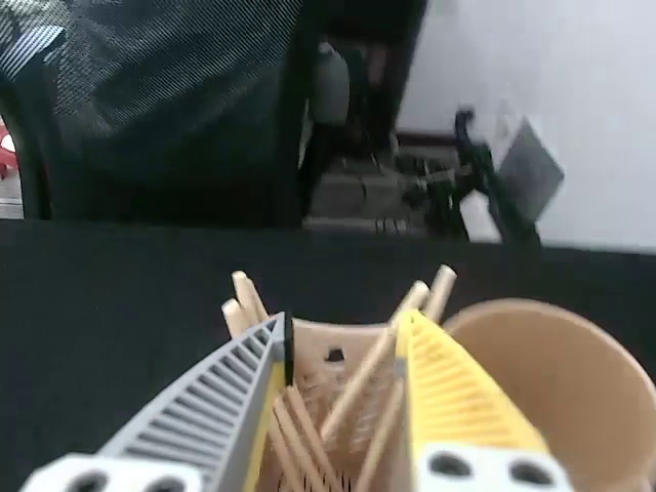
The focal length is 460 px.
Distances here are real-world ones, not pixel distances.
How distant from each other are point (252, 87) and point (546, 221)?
0.850 metres

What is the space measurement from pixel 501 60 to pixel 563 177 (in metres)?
0.410

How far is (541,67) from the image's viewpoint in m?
1.107

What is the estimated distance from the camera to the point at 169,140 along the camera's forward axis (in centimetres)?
57.2

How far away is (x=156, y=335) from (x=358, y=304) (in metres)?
0.162

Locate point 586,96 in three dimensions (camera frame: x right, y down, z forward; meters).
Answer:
(0.558, -0.296, 0.967)

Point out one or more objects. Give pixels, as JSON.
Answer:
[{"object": "standing sticks", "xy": [360, 376]}]

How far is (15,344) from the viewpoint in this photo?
340 mm

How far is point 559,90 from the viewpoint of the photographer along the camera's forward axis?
1.053 metres

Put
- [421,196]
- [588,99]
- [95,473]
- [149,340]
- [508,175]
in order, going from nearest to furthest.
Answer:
[95,473] < [149,340] < [588,99] < [508,175] < [421,196]

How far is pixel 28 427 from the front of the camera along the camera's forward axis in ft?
0.989

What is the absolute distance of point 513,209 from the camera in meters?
1.231

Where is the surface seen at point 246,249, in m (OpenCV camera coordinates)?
(-0.064, 0.009, 0.423)

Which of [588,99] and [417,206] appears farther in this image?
[417,206]

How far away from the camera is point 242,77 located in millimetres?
534

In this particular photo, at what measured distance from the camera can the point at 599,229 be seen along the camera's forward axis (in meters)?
0.941

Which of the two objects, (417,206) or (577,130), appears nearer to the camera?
(577,130)

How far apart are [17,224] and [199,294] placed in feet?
0.596
